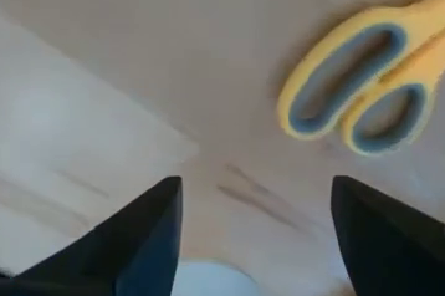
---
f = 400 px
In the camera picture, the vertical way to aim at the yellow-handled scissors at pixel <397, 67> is up.
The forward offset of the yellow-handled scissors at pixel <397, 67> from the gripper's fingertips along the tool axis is 7.5 cm.
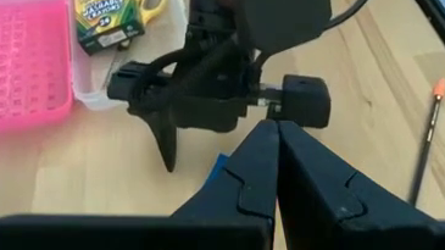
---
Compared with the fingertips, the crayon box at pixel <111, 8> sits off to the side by 16.4 cm to the left.
